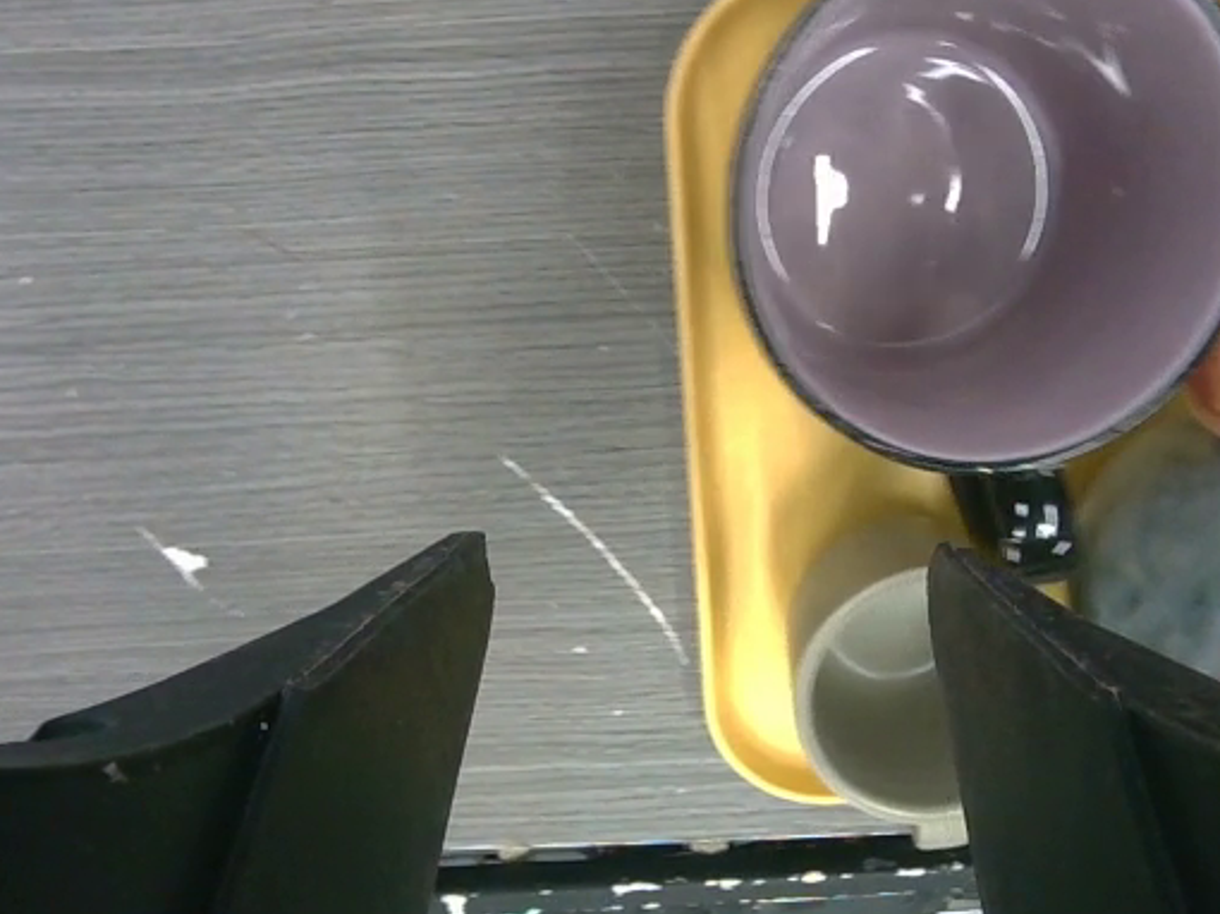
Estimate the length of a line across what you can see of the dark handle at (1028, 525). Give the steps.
True span ≈ 2.2 cm
Opposite edges: (967, 528), (1072, 523)
Span in pixels = sqrt((1072 - 967)^2 + (528 - 523)^2) = 105 px
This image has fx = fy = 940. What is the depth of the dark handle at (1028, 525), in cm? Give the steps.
Depth = focal length * true span / span in pixels = 940 * 2.2 / 105 = 19.7 cm
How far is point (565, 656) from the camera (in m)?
0.271
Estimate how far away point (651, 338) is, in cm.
24.5
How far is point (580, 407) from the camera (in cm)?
25.0
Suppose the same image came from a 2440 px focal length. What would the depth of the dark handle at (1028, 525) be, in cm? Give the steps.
Depth = focal length * true span / span in pixels = 2440 * 2.2 / 105 = 51.1 cm
